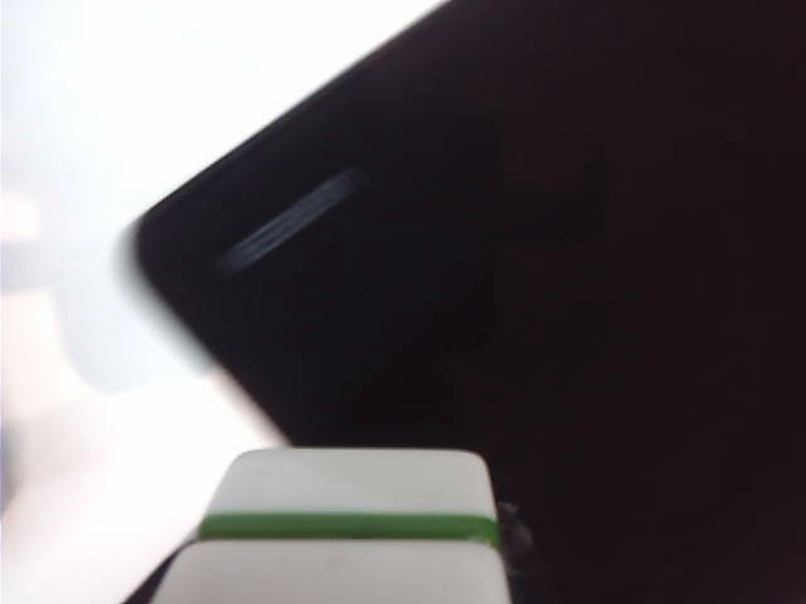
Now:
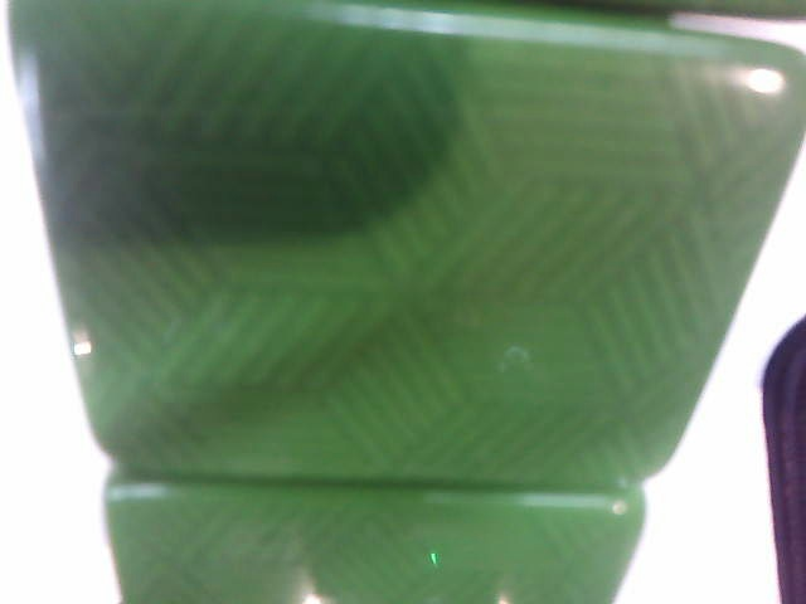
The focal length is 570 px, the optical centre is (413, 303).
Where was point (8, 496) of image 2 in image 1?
out of view
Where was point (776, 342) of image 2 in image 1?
[122, 255]
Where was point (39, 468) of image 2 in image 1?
out of view
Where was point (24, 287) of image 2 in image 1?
out of view
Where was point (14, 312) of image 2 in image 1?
out of view
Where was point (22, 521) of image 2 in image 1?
out of view
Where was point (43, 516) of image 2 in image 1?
out of view
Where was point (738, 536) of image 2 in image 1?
[218, 398]
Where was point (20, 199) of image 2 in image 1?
out of view
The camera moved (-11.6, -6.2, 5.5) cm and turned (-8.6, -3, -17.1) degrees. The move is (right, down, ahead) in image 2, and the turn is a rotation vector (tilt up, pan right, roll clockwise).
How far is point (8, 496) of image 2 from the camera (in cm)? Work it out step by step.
Same point in image 1: out of view, so can't triangulate
Depth ≈ 10.0 cm
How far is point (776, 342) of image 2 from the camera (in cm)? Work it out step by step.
Same point in image 1: (122, 255)
Lens distortion: small
With the camera's turn undone = (122, 255) rotated by (8.6, 3, 17.1) degrees = (189, 90)
Shift in x = 189 - 776 = -587 px
Pixels from centre = 189 - 413 = -224 px
Depth = (focal length · move right - pixels from centre · move ahead) / shift = (570 · (-11.6) - (-224) · 5.5) / (-587) = (-6612 - (-1232)) / (-587) = -5380 / (-587) = 9.2 cm
